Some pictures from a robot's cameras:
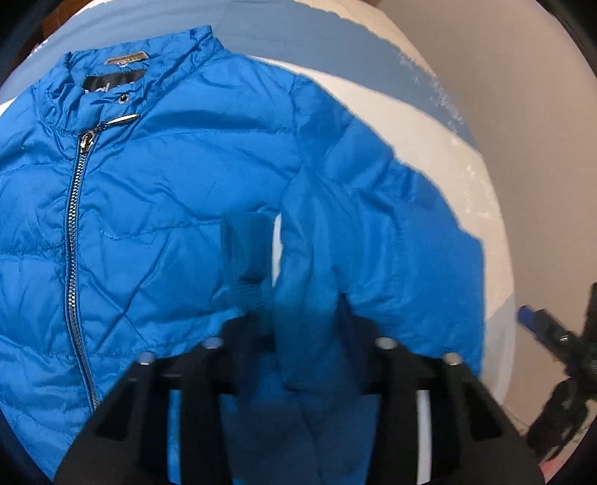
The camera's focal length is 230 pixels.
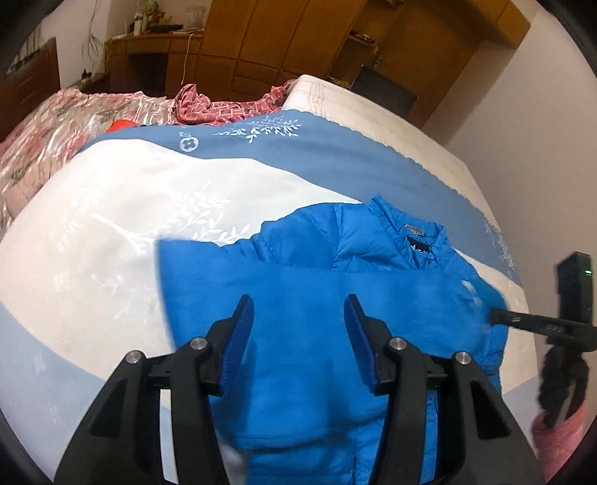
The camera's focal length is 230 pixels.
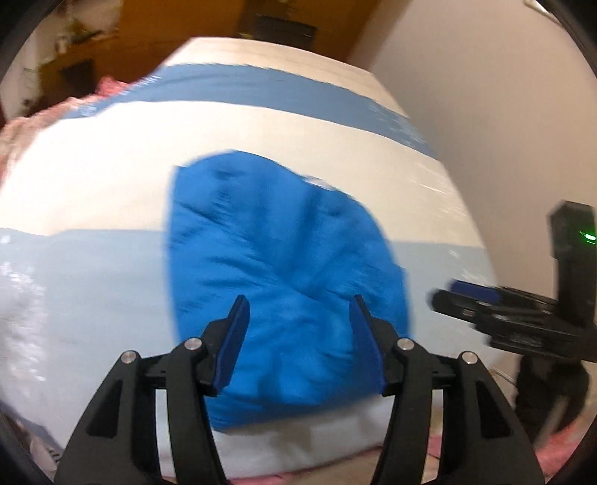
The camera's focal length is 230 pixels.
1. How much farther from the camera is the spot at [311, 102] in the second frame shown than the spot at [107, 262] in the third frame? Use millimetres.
342
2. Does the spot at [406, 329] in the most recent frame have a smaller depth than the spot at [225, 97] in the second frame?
Yep
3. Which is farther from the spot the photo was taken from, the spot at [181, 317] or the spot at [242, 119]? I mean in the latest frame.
spot at [242, 119]
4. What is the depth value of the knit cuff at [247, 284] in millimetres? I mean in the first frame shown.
115
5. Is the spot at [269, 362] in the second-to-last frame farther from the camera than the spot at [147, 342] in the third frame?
Nope
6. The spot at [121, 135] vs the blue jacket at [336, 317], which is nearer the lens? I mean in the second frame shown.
blue jacket at [336, 317]
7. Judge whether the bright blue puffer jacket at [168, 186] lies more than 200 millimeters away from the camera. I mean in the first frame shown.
Nope
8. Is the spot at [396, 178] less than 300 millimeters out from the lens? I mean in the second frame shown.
Nope
